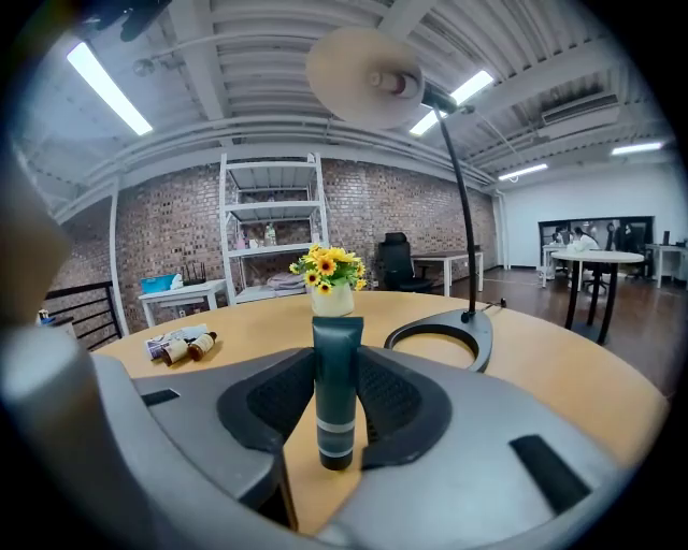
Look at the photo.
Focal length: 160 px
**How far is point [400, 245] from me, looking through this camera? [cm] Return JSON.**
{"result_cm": 225.9}

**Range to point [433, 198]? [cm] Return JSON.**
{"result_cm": 292.4}

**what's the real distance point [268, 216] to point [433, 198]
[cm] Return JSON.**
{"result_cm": 312.3}

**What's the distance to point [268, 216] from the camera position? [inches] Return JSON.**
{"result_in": 71.4}

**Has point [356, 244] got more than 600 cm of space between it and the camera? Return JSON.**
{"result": false}

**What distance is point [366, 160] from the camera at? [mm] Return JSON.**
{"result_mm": 2390}

